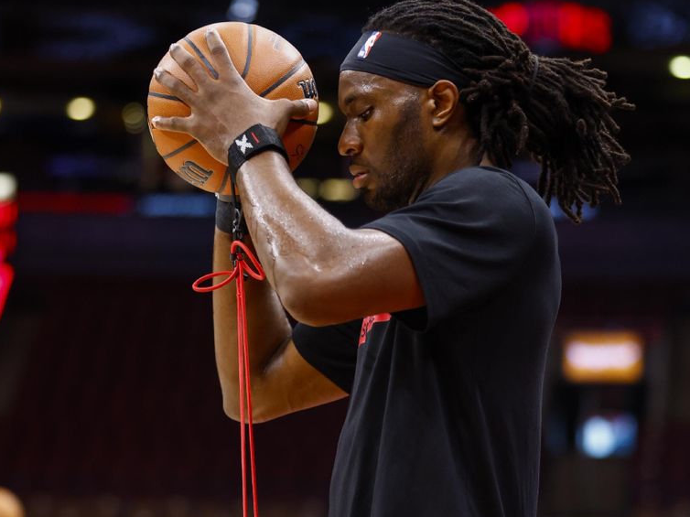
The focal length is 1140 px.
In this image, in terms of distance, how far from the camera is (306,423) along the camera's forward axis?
39.4 feet

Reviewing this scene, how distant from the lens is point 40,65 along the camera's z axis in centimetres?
1205

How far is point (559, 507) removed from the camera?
36.9ft

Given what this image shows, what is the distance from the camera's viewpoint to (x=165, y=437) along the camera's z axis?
1173 centimetres

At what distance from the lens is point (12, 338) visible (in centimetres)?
1313

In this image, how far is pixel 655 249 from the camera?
1190 centimetres

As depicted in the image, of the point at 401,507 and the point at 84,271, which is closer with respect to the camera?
the point at 401,507

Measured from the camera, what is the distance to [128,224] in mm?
12369

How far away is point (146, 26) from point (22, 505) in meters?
4.76

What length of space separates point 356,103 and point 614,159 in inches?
21.5

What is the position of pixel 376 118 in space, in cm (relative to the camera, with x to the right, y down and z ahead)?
(6, -26, 208)

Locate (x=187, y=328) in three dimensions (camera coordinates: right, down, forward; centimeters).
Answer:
(-178, 78, 1277)

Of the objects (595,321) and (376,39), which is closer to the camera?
(376,39)

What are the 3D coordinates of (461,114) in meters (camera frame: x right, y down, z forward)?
(0.22, -0.27, 2.10)

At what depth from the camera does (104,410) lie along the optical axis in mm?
12051

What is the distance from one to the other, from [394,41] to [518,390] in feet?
2.24

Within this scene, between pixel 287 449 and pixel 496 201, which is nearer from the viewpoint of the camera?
pixel 496 201

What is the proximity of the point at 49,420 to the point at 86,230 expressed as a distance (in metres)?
2.07

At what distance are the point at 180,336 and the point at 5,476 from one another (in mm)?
2447

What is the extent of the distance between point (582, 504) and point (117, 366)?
5.15 meters

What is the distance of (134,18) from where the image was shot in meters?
11.0
